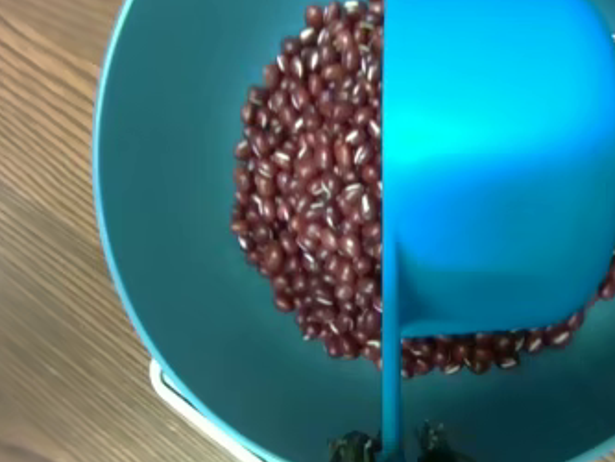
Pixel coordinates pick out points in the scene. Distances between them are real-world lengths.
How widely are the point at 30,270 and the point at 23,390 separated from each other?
0.058m

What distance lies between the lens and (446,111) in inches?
3.67

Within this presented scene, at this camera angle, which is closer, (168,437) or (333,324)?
(333,324)

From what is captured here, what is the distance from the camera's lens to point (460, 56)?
9.6 centimetres

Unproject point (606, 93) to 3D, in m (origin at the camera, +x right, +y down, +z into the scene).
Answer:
(0.051, -0.024, 0.095)

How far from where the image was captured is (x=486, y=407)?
0.162 meters

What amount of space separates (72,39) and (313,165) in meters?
0.179

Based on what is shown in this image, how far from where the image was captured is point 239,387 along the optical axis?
0.167 meters

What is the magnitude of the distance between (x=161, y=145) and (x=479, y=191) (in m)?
0.119

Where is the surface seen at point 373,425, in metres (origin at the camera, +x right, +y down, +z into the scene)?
(0.019, 0.054, 0.164)

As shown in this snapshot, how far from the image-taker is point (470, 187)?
0.303 feet

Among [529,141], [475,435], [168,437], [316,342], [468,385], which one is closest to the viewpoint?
[529,141]

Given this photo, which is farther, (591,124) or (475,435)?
(475,435)

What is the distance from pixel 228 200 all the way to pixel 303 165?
29 mm

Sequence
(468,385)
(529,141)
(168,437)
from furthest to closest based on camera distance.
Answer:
1. (168,437)
2. (468,385)
3. (529,141)

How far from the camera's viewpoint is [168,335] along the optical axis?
0.167 m

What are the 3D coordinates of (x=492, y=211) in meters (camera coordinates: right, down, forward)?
(0.030, -0.003, 0.093)

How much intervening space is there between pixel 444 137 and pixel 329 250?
3.99 inches

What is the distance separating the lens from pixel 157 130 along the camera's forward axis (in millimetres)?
186

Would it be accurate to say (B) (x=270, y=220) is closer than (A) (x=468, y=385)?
No

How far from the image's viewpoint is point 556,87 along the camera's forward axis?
0.094 meters

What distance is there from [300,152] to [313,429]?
8.8 centimetres

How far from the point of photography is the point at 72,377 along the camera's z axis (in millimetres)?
304
